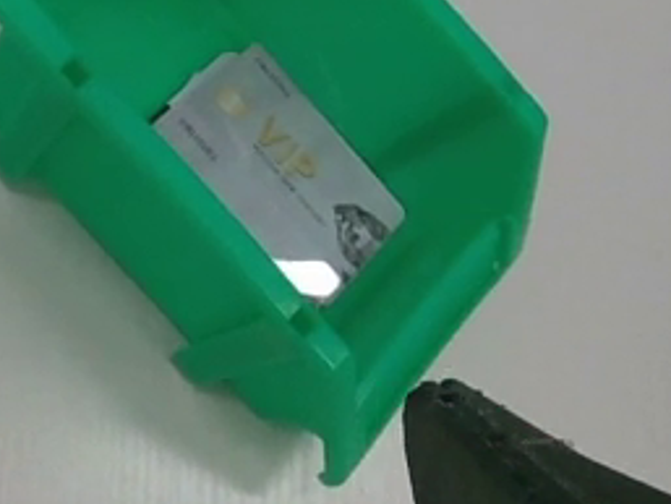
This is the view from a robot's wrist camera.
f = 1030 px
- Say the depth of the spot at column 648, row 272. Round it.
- The depth is 46 cm.
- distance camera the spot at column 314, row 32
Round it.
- The depth is 36 cm.
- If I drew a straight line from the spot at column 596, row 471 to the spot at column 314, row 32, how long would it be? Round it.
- That's roughly 28 cm.
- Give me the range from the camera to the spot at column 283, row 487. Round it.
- Roughly 35 cm.
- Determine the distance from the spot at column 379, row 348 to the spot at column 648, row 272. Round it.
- Estimated: 18 cm.
